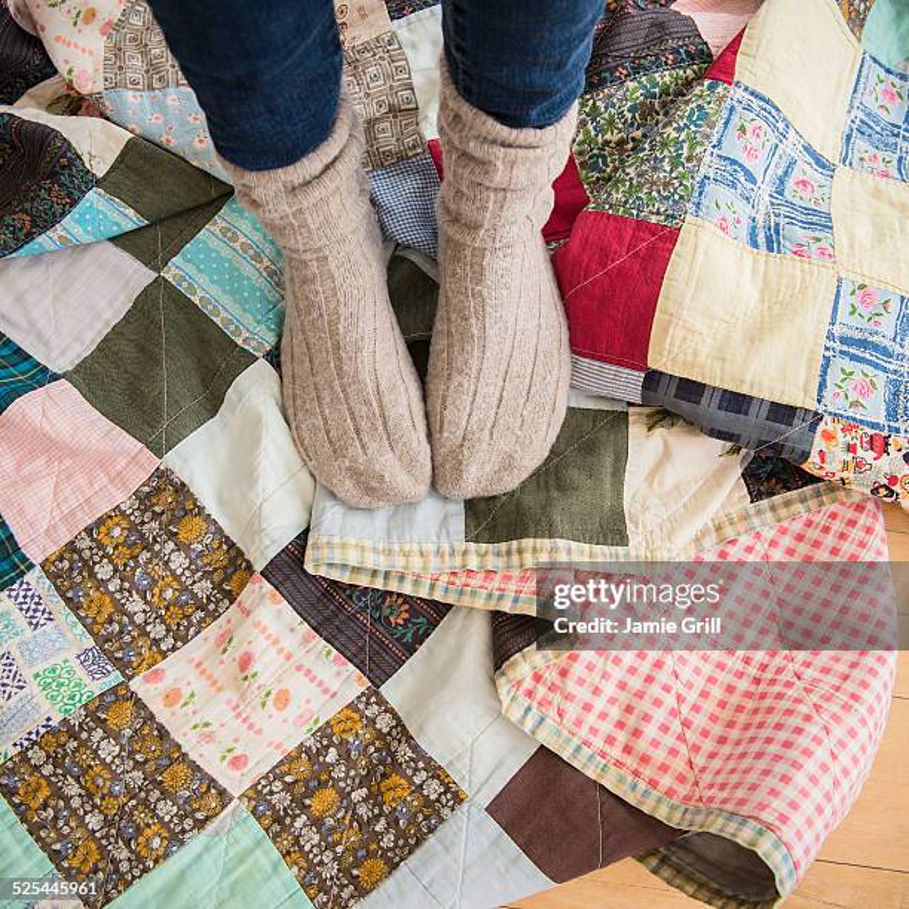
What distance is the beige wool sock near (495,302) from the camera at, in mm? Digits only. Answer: 945
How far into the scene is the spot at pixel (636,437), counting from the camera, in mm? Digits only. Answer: 1027
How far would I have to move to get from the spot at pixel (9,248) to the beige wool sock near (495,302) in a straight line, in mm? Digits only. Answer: 379
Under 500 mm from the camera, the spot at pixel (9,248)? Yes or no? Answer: No.
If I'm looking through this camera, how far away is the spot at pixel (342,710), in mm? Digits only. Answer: 967
